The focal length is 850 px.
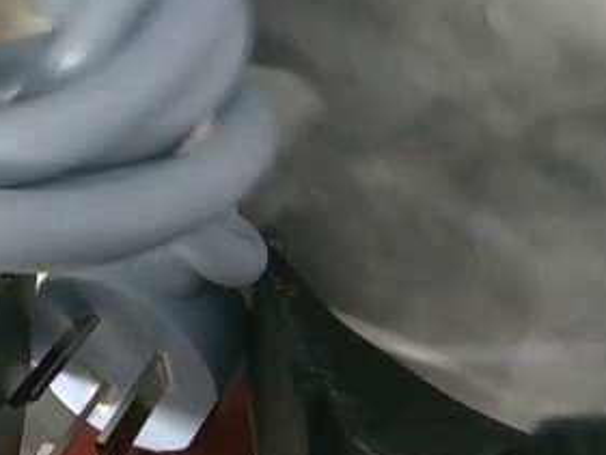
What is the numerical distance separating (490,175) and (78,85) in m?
0.055

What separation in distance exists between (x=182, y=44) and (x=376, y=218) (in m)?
0.048

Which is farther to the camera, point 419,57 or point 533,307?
point 533,307

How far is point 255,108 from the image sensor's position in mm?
105

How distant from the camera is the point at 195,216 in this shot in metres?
0.097

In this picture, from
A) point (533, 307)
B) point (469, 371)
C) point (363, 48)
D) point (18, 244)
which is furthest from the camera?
point (469, 371)

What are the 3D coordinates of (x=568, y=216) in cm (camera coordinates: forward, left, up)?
(11.3, -3.3, 0.2)

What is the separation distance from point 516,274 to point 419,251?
14 millimetres

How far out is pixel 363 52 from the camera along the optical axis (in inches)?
4.22

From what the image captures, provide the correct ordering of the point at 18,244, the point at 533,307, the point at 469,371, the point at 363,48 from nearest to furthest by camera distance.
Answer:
the point at 18,244, the point at 363,48, the point at 533,307, the point at 469,371

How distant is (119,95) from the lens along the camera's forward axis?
0.292 feet

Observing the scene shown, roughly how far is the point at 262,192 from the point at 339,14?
0.136ft

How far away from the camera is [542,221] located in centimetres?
11.6

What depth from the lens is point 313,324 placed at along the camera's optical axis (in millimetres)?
115

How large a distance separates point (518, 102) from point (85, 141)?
0.166ft

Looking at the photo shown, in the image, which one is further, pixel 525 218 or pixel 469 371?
pixel 469 371

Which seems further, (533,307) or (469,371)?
(469,371)

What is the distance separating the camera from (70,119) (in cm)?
8.7

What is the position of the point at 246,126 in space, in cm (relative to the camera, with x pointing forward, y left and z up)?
(10.3, 0.7, 1.2)

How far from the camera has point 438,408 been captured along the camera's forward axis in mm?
73

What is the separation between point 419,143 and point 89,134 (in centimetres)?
4.6

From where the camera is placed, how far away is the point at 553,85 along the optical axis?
0.325 ft

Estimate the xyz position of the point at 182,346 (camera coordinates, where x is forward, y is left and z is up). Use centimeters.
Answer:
(12.8, 1.8, -1.8)
